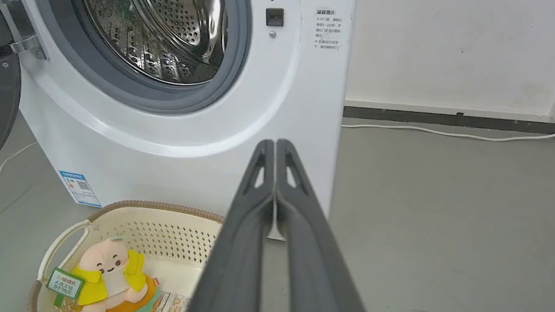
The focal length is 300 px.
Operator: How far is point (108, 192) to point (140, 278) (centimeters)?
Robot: 23.6 cm
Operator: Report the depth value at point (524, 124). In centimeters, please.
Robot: Around 90.7 cm.
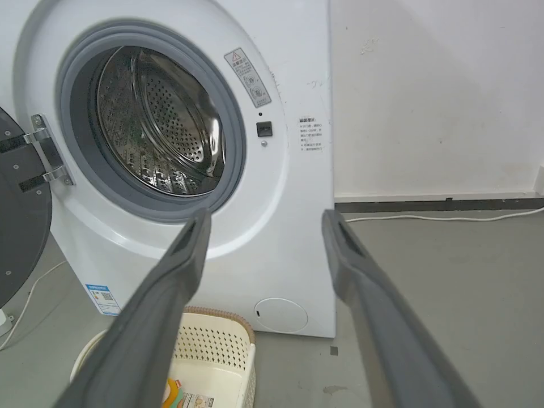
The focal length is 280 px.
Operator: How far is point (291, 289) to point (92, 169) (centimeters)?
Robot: 44.0 cm
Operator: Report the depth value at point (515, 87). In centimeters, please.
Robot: Around 76.1 cm.
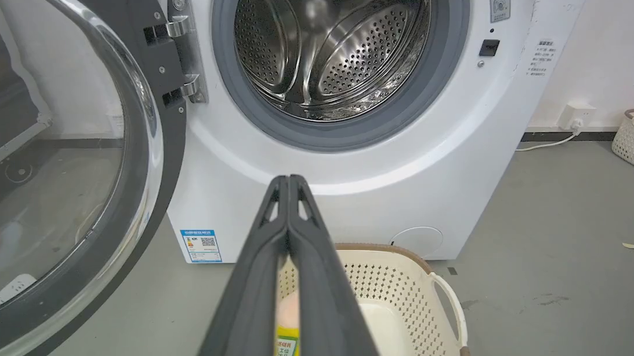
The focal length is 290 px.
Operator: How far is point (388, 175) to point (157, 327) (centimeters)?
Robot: 53.0 cm
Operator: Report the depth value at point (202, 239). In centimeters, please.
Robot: Around 56.5 cm.
